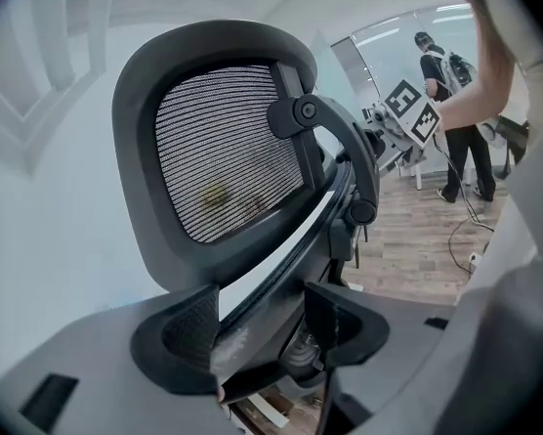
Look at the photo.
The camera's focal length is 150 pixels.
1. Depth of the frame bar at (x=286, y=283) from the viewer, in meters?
0.089
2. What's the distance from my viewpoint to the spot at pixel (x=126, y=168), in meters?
0.066
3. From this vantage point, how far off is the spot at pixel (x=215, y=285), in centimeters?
8.5
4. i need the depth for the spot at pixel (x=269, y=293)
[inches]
3.2
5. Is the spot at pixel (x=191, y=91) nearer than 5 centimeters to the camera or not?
No.
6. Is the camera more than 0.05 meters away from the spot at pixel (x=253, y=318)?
Yes.
